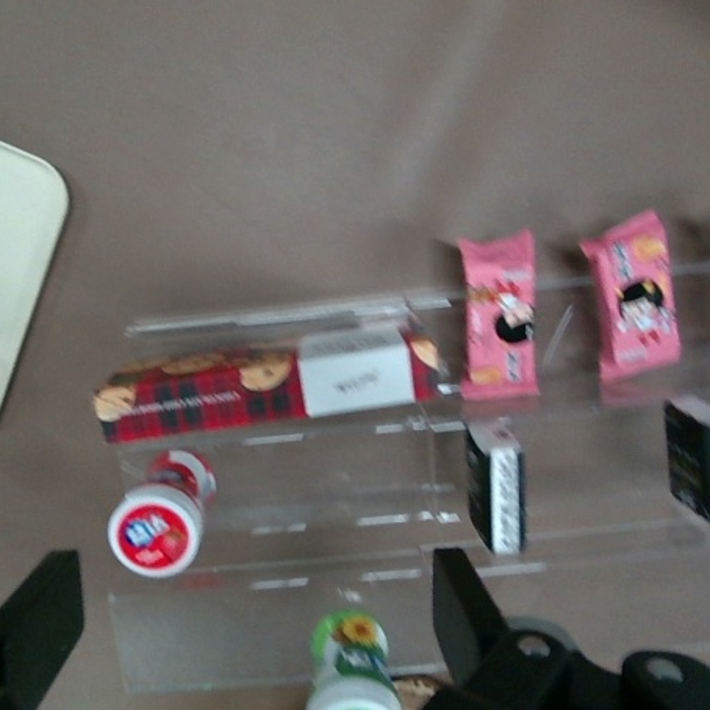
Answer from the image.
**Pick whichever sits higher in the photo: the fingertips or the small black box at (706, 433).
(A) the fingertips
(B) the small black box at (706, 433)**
B

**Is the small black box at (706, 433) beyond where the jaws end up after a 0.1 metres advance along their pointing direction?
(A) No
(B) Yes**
B

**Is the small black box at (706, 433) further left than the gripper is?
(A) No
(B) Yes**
A

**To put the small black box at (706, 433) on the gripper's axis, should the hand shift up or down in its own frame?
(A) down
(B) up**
A

